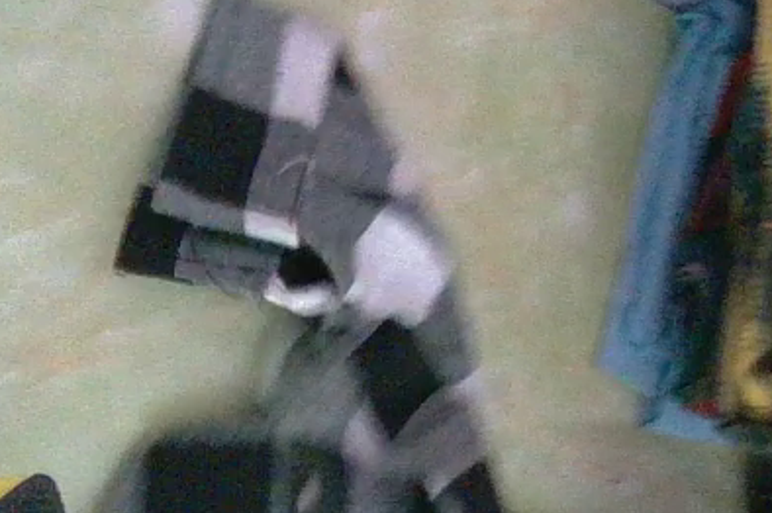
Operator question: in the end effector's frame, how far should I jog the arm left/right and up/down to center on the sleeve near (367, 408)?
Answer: left 2.3cm, down 10.2cm
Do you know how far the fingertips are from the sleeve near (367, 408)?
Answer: 16.2cm
